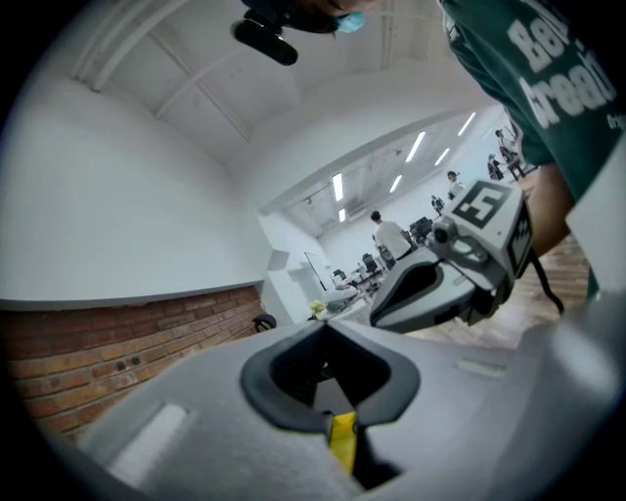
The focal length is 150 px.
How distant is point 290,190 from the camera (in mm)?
1575

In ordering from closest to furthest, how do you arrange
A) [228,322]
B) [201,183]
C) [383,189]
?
[228,322] → [201,183] → [383,189]

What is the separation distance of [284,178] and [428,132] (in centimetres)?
478.9

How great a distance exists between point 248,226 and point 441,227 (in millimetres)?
1585

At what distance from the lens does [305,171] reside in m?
1.533

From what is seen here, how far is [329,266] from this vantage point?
217.20 inches

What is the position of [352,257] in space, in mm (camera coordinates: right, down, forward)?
(1290, 378, 5694)

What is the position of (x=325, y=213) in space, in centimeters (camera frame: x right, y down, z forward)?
(19.9, -124.6, 523.3)

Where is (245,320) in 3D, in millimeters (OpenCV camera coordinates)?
(-584, 566, 1014)

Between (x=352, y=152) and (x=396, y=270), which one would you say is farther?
(x=352, y=152)

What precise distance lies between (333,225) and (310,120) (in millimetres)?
4346

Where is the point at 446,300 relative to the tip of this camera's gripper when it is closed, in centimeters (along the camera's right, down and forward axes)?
(10.3, -0.7, -0.8)

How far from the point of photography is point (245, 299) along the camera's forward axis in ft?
3.768

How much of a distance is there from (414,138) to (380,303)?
199.67 inches

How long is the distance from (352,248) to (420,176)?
166.10 inches

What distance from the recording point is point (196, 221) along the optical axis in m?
0.888

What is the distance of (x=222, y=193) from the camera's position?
55.94 inches

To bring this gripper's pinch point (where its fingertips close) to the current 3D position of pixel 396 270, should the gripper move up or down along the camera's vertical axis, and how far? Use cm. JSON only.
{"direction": "up", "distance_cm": 2.5}

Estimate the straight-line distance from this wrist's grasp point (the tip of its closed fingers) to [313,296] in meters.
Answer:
2.789

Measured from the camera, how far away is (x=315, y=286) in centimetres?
313.6

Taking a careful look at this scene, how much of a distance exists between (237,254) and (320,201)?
353.2 cm

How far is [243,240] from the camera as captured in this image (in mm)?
1394

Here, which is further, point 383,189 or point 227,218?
point 383,189

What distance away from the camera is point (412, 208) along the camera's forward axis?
17.031 feet

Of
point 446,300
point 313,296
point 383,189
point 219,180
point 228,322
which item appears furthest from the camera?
point 383,189

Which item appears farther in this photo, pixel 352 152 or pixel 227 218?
pixel 352 152

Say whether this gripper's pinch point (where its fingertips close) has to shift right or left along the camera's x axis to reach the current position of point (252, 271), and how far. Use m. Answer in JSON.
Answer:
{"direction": "left", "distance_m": 0.619}
